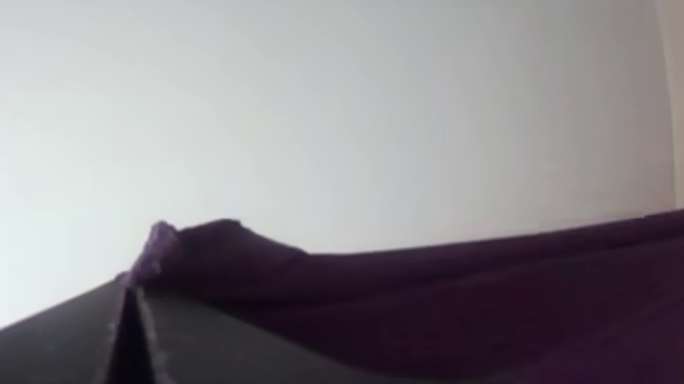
How far from the camera would you say the spot at pixel x=77, y=270 is?
76.6 centimeters

What depth does the camera see the spot at pixel x=519, y=141 at?
101.5 centimeters

Does the spot at pixel x=279, y=156 sit beyond the 200 centimeters mark from the camera?
No

What is the depth value of the spot at pixel x=178, y=149?
81.6 centimeters

What's the depth to the spot at pixel x=303, y=76?
88.1 centimeters

Looking at this photo, what's the depth of the spot at pixel x=139, y=113?
79.8 centimeters

What distance separates the spot at pixel x=111, y=222 from the camera?
78.3 centimeters

